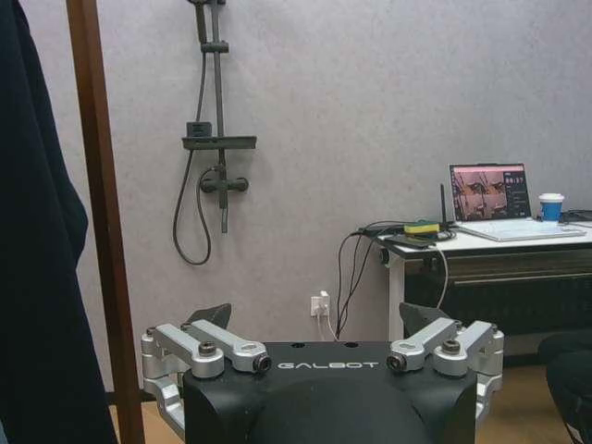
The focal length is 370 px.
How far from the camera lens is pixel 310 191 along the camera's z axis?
1.545 metres

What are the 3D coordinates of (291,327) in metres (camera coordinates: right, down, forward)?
(-0.027, 0.447, 1.622)

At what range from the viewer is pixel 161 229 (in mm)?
1496

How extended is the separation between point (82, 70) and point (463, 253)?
3.542ft

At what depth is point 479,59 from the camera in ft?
5.074

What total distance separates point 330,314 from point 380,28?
1228 millimetres

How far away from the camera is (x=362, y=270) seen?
5.203 feet

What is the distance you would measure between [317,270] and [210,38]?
1031 millimetres

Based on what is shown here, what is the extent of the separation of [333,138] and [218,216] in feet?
1.902

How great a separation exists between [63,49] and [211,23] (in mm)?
565

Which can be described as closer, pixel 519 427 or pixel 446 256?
pixel 446 256

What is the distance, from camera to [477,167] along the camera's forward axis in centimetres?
143.2

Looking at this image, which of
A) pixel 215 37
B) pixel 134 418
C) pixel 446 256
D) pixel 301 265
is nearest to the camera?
pixel 134 418

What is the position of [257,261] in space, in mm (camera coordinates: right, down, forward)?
(-172, 145, 1561)

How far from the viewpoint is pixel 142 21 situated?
1380 millimetres

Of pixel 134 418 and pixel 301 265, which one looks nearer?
pixel 134 418

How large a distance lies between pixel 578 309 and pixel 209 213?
1.617 meters

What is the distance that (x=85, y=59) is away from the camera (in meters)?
0.675

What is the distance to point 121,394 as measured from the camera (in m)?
0.779

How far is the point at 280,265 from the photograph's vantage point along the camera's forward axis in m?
1.576

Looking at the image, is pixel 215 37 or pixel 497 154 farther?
pixel 497 154

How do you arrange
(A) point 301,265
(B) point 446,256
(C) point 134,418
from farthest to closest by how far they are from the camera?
(A) point 301,265
(B) point 446,256
(C) point 134,418

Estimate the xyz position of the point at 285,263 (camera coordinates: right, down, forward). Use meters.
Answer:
(-0.054, 0.154, 1.577)
